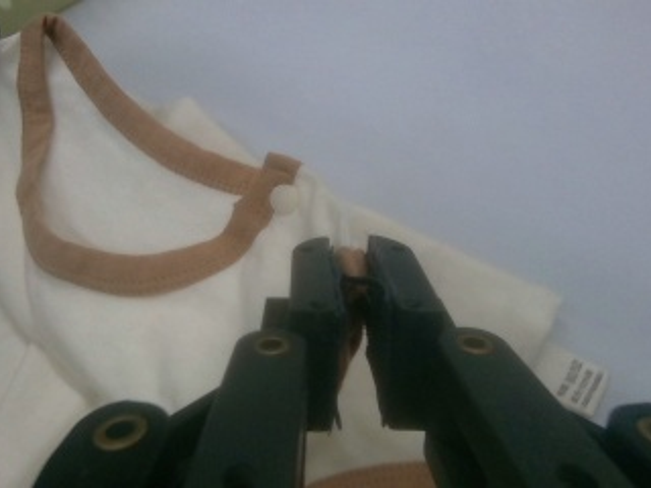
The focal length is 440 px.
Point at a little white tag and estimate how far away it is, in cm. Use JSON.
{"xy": [574, 379], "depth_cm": 14.0}
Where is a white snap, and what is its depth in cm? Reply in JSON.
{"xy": [285, 194], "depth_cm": 17.6}
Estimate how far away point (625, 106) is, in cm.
20.7
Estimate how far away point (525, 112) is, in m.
0.210
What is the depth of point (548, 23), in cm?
25.0
